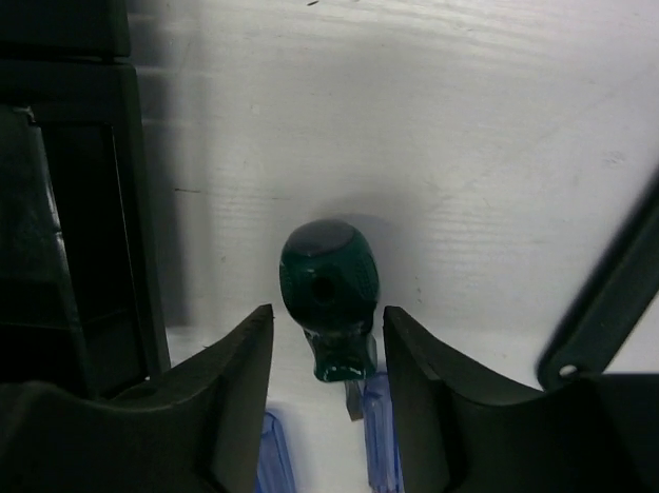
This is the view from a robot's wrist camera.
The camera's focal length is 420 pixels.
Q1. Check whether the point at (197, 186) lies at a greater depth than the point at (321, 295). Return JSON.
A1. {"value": true}

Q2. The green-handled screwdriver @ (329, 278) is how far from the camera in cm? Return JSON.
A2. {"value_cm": 13.0}

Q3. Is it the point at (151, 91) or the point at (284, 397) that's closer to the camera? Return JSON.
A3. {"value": "point at (151, 91)"}

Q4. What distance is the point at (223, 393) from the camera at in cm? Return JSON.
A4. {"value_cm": 8.2}

